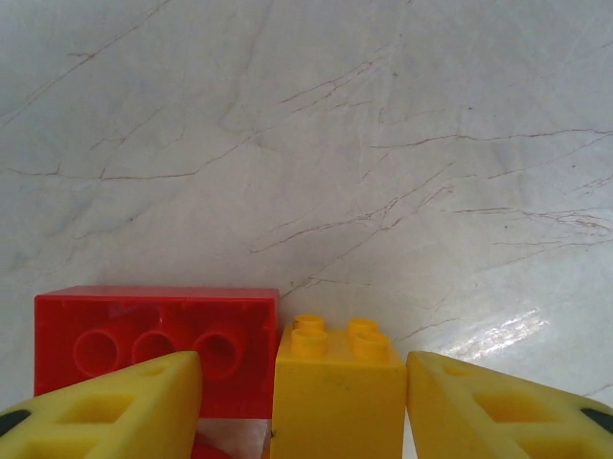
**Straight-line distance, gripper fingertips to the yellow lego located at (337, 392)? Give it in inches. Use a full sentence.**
The Euclidean distance from the gripper fingertips to the yellow lego located at (337, 392) is 0.4 inches.

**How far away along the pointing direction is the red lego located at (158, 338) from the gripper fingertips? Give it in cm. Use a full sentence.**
The approach depth from the fingertips to the red lego located at (158, 338) is about 1.0 centimeters.

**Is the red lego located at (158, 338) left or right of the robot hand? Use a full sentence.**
Aligning the TCP with the red lego located at (158, 338) requires a shift to the left.

